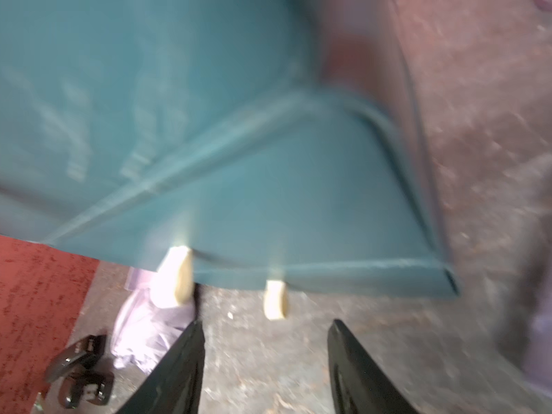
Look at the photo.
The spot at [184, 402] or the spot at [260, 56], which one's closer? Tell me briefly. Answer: It looks like the spot at [260, 56] is nearer.
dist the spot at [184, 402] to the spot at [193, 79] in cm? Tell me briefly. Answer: Around 9.1 cm, point to point.
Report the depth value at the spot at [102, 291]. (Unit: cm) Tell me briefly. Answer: 45.4 cm or so.
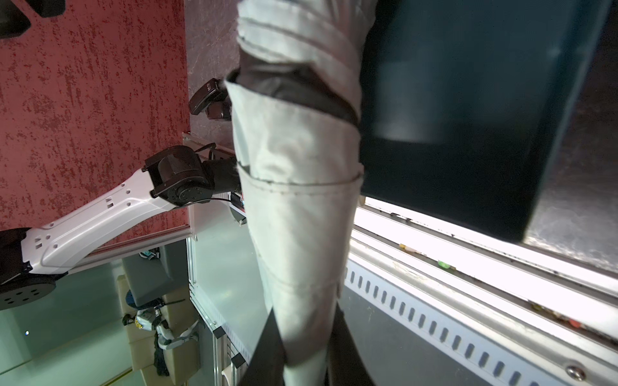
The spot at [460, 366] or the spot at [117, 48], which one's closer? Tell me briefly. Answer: It looks like the spot at [460, 366] is nearer.
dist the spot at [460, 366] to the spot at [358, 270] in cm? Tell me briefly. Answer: Around 13.0 cm, point to point.
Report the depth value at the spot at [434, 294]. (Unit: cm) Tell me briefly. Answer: 22.8 cm or so.
